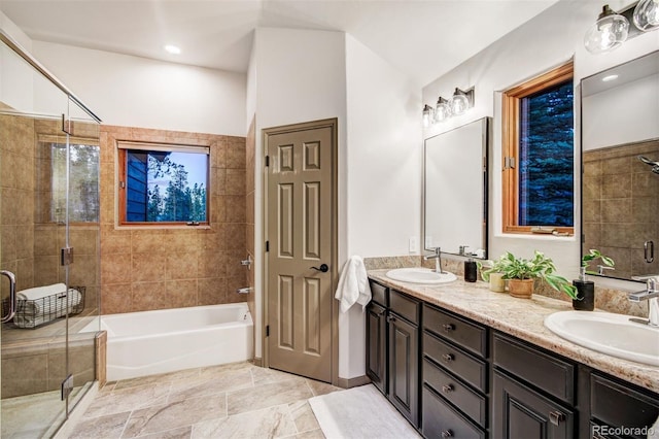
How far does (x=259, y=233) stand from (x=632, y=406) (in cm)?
238

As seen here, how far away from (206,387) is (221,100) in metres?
2.93

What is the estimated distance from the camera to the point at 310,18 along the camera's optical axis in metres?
2.28

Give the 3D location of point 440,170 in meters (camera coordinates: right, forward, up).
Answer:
(0.92, 2.47, 0.41)

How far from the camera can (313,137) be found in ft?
8.01

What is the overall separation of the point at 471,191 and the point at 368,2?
1.51 m

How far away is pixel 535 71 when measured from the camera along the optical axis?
1782mm

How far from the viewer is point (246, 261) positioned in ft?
10.2

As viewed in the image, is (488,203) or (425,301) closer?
(425,301)

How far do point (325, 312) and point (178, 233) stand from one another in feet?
6.39

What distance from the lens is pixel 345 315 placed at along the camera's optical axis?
2369 millimetres

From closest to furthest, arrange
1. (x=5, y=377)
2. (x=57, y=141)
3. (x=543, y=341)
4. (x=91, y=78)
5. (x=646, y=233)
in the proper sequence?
1. (x=543, y=341)
2. (x=646, y=233)
3. (x=5, y=377)
4. (x=57, y=141)
5. (x=91, y=78)

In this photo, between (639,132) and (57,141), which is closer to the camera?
(639,132)

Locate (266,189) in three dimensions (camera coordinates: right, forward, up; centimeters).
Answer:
(-56, 262, 27)

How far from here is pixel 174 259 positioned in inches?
128

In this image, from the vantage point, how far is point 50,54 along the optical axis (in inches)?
112

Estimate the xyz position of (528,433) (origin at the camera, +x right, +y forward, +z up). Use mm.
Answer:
(759, 1130, -813)

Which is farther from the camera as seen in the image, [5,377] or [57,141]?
[57,141]

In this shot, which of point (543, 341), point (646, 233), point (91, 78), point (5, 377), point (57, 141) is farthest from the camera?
point (91, 78)

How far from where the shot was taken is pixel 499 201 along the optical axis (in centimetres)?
205

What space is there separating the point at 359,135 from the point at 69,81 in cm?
290

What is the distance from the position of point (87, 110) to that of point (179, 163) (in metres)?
1.08

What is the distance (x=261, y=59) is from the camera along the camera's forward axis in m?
2.55
